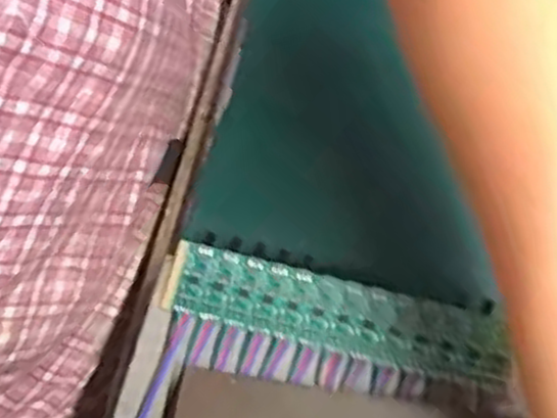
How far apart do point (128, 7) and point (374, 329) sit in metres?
0.174

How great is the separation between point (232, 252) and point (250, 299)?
2.4cm

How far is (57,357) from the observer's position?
1.400 ft

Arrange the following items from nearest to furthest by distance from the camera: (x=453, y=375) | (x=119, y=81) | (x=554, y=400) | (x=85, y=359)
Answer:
(x=554, y=400) → (x=119, y=81) → (x=453, y=375) → (x=85, y=359)

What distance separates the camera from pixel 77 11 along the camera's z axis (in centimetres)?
28.1

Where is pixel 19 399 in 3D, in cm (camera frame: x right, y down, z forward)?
(-13.4, 9.9, 42.8)

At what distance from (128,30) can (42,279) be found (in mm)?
119

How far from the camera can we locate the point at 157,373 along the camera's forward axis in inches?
14.50

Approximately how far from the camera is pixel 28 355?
367 millimetres

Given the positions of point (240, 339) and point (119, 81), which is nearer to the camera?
point (119, 81)

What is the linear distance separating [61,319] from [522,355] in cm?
21.3

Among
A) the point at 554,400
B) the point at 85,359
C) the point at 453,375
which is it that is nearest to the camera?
the point at 554,400

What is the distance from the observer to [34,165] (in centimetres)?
30.7

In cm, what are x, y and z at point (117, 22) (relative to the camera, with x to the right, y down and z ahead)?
(-5.9, -6.8, 29.8)

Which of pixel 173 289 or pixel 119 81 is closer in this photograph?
pixel 119 81

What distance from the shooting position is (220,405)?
34.2 cm

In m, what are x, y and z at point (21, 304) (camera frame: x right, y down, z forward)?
(-0.108, 0.040, 0.348)

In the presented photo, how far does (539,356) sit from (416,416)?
9.2 centimetres

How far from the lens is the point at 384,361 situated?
357 millimetres

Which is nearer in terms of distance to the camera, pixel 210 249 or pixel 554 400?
pixel 554 400

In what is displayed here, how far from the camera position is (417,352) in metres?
0.356

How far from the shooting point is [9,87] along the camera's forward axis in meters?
0.276

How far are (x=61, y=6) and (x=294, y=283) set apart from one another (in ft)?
0.533
